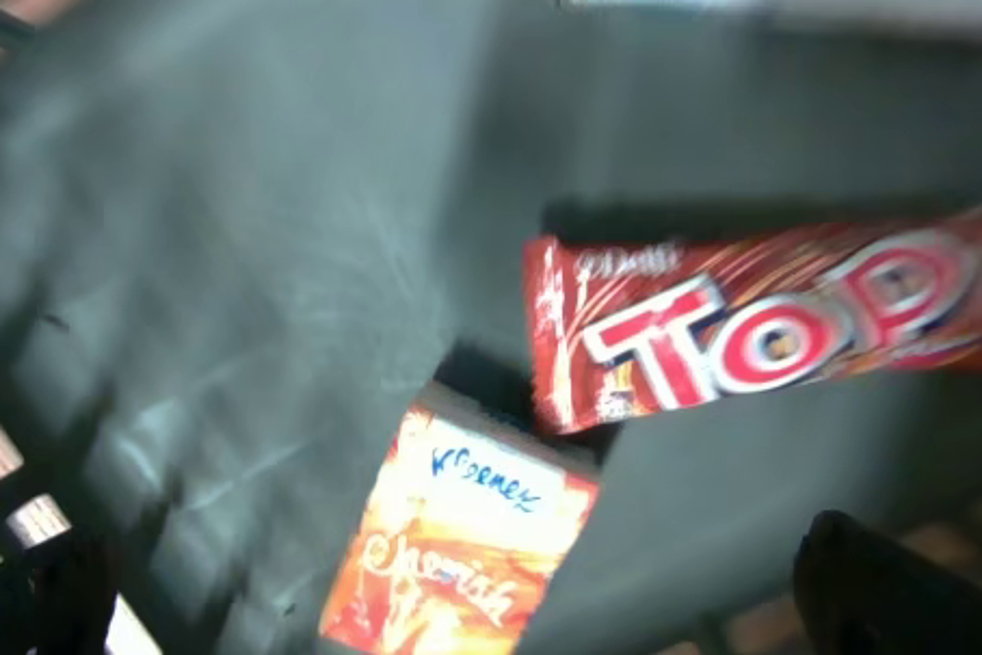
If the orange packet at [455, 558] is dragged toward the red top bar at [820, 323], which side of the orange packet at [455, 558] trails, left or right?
left
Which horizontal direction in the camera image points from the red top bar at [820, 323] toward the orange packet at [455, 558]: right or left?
left
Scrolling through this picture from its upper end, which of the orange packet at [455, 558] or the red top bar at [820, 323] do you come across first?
the red top bar
